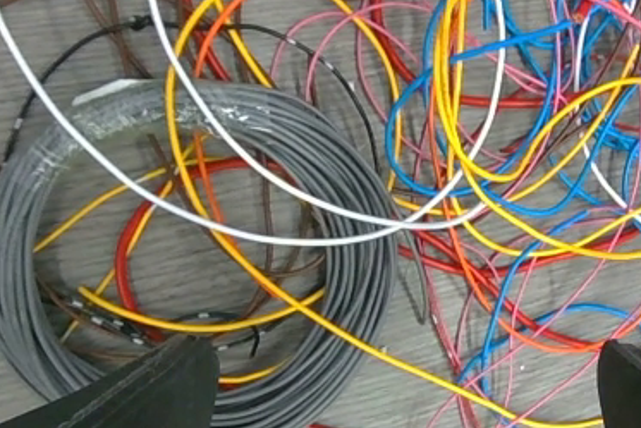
[request] What's the forward offset of the grey coil from the fingertips along the tool axis? No need to be exact.
[reply] approx. 0.08m
[request] Relative to the TCP, is the grey coil off to the right?
[reply] no
